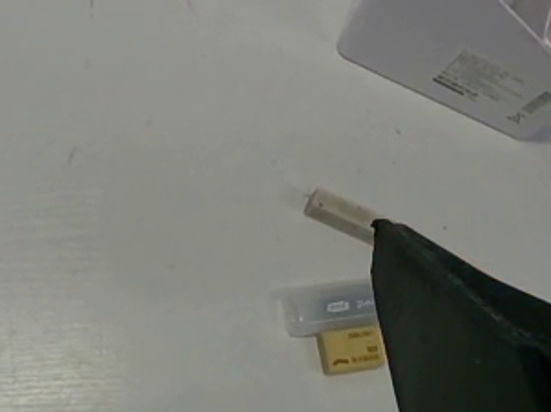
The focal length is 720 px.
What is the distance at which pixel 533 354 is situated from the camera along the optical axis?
83 millimetres

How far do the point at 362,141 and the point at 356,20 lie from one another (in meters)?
0.075

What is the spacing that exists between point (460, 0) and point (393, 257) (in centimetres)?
29.3

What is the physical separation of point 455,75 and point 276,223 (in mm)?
145

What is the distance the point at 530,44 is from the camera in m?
0.403

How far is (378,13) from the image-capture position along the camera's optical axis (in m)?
0.427

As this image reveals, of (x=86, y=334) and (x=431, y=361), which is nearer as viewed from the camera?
(x=431, y=361)

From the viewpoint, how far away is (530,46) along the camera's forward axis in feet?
1.327

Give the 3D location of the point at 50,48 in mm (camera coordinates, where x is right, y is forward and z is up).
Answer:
(-138, 424, 97)

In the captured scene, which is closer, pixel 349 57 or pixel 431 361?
pixel 431 361

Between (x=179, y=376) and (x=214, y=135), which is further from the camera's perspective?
(x=214, y=135)

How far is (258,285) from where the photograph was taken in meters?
0.409

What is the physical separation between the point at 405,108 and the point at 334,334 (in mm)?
161

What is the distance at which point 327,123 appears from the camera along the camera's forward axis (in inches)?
17.94

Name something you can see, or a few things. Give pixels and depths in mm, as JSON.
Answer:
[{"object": "beige eraser", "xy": [338, 210], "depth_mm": 419}, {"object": "yellow eraser", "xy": [345, 350], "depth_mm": 398}, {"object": "white four-compartment box", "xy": [495, 55], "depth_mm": 421}]

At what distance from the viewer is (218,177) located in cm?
42.4

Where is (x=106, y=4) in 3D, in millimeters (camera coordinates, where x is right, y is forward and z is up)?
(-108, 444, 129)

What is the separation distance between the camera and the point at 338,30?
482mm
